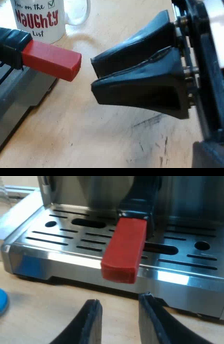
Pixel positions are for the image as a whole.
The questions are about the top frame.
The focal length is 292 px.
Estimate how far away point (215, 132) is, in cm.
17.0
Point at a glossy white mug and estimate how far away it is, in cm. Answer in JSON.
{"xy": [39, 7], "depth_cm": 42.8}
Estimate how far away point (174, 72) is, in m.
0.19
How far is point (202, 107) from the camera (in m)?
0.18
